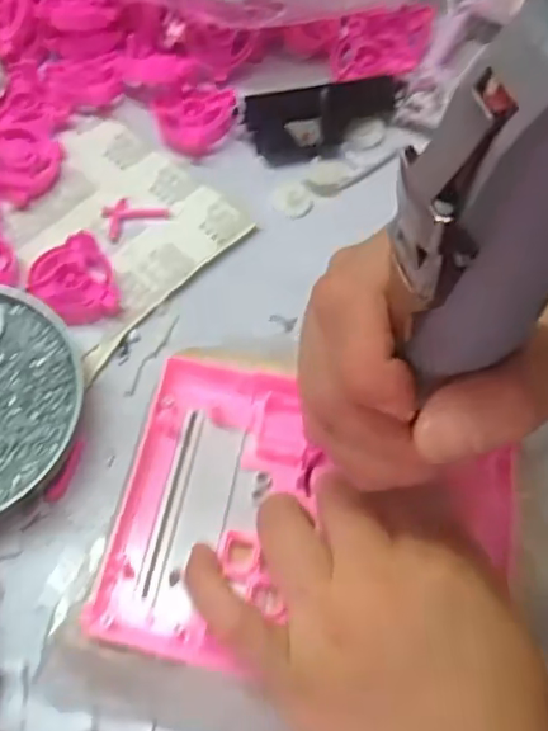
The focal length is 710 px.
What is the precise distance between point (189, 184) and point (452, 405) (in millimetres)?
292

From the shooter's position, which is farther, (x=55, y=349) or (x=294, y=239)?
(x=294, y=239)

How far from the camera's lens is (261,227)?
0.44 meters

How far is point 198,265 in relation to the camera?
0.41 meters

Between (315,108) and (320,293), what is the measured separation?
0.958 feet

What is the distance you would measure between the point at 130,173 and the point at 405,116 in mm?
180

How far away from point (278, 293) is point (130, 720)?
23.2 cm

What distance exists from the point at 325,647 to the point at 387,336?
108 millimetres

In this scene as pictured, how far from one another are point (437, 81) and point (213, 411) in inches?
11.01

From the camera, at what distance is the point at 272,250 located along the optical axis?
0.43 meters

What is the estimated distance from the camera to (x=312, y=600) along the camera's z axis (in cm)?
24.4

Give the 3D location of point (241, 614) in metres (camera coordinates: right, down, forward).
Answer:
(-0.012, 0.084, 0.241)

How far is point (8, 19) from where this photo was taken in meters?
0.46

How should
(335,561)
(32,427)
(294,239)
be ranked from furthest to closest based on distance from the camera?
(294,239) → (32,427) → (335,561)

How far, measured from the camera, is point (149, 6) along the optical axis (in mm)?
462

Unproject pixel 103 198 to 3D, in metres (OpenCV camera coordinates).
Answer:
(-0.107, -0.104, 0.435)

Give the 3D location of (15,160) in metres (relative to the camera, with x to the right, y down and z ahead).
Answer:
(-0.160, -0.127, 0.425)

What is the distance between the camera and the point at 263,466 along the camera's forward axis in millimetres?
330

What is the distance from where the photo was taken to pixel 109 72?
1.546ft

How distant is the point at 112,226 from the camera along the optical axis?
42.5 cm

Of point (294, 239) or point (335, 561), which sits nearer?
point (335, 561)

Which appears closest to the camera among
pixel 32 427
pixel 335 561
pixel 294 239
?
pixel 335 561
